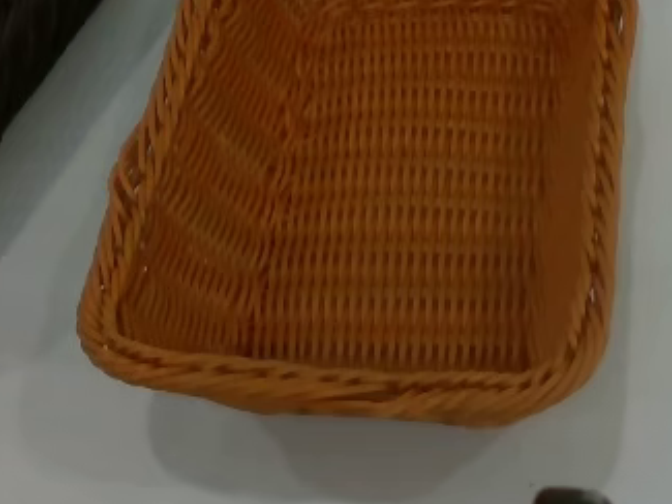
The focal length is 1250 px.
I need to know which is nearer the camera, the spot at pixel (x=304, y=490) or the spot at pixel (x=58, y=176). Tell me briefly.
Answer:
the spot at pixel (x=304, y=490)
Okay, the spot at pixel (x=348, y=341) versus the spot at pixel (x=222, y=362): which one's closer to the camera? Tell me briefly.
Answer:
The spot at pixel (x=222, y=362) is nearer the lens.
Estimate the true distance between the spot at pixel (x=666, y=416) and the spot at pixel (x=304, y=490). Use cm. Tell me briefly.
Answer:
14.7 centimeters or so.
Find which of the spot at pixel (x=666, y=416) and the spot at pixel (x=561, y=50) lies farther from the camera. Tell me briefly.
Answer:
The spot at pixel (x=561, y=50) is further away.
What's the spatial distance between the spot at pixel (x=222, y=362) and the spot at pixel (x=58, y=176) in cm? Tell me briefly.
Answer:
About 20.6 centimeters.
Give me the depth of the spot at pixel (x=472, y=131). Use cm. Tell me briefly.
Answer:
That's 56.4 centimeters.
Any idea how far the spot at pixel (x=348, y=341) is from the spot at pixel (x=472, y=131) in cm? Tell me briefly.
Answer:
The distance is about 11.7 centimeters.
